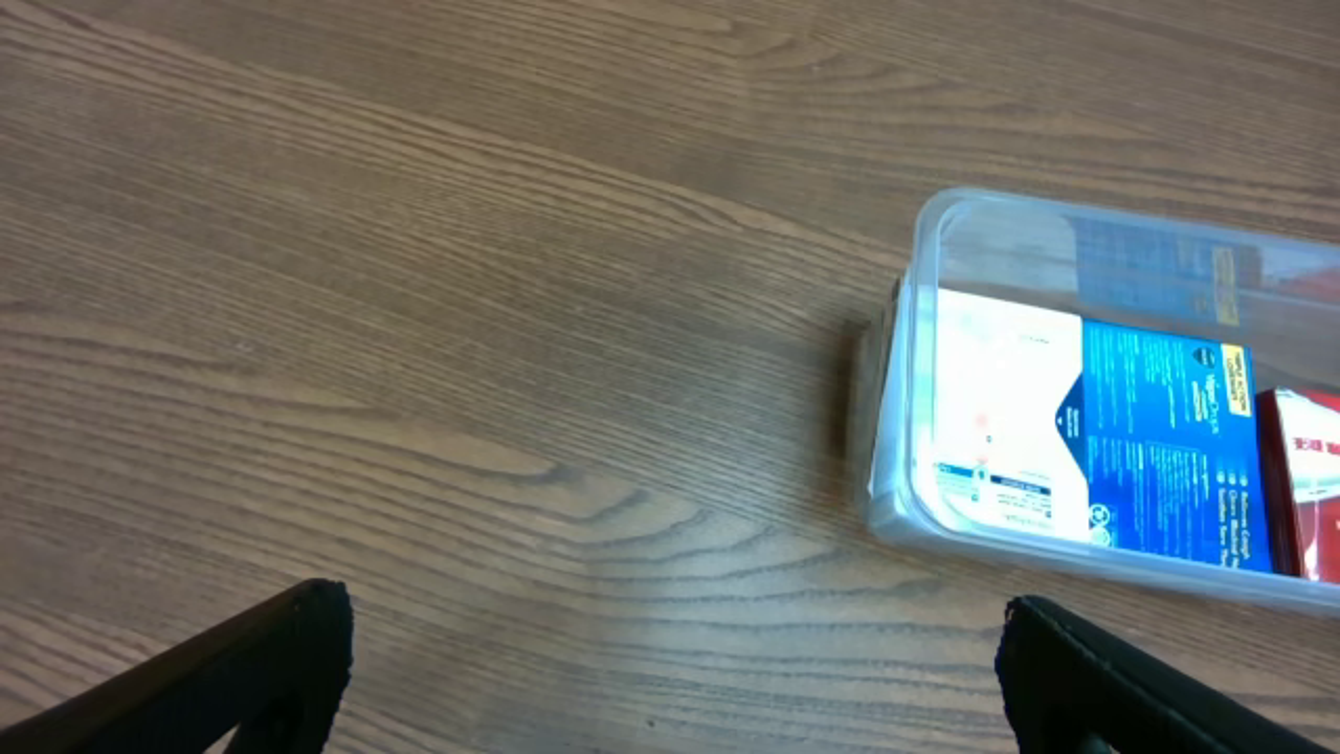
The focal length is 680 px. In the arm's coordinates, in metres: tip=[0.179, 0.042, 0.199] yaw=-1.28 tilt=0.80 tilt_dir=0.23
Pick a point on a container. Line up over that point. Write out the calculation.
Container: pixel (1188, 279)
Going straight down, the gripper lands at: (634, 618)
Offset right in the picture ≈ 0.225 m
Offset up in the picture ≈ 0.135 m
Picture right, in the arm's axes = (cos(yaw), sin(yaw)) = (cos(-1.28), sin(-1.28)) = (0.287, -0.958)
Picture up, in the arm's axes = (-sin(yaw), cos(yaw)) = (0.958, 0.287)
Move = offset right · picture right + offset up · picture up = 0.225 · (0.287, -0.958) + 0.135 · (0.958, 0.287) = (0.194, -0.177) m
Goal = tip + move = (0.179, 0.042) + (0.194, -0.177) = (0.373, -0.135) m
Distance to move = √(0.194² + (-0.177)²) = 0.263 m
Lined up to begin with (within 0.02 m)? 0.263 ≥ 0.02, so no
